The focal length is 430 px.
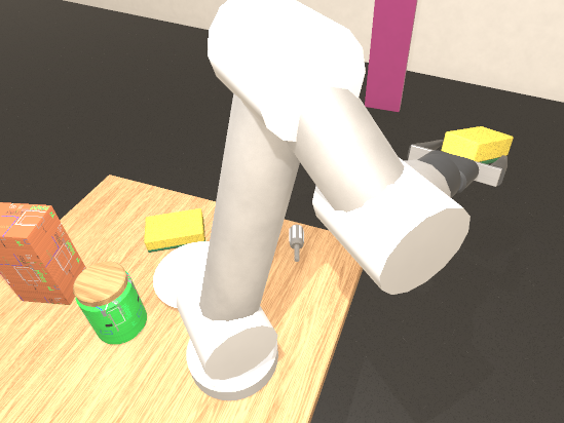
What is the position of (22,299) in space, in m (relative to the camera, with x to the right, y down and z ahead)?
(-0.446, 0.151, 0.747)

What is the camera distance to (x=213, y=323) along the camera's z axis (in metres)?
0.533

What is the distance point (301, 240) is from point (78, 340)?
40.3cm

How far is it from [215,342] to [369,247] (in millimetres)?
249

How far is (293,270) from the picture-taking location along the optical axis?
77.3cm

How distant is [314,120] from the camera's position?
36.2 cm

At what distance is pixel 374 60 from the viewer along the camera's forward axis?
2.222 meters

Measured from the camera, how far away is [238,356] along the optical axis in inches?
21.74

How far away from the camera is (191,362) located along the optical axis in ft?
2.023

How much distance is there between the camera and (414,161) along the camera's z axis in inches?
17.62

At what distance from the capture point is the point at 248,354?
0.561 meters

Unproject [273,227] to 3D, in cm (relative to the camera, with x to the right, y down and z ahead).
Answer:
(-0.9, 1.7, 46.1)

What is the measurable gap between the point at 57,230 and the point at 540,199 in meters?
1.841

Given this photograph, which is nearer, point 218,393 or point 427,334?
point 218,393

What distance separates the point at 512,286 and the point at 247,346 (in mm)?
1283

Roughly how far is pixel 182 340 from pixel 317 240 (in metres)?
0.304

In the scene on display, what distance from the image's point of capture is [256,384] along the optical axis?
59.8 centimetres

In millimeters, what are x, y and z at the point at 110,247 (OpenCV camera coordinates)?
(-330, 70, 833)

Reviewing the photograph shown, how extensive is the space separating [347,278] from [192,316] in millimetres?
303
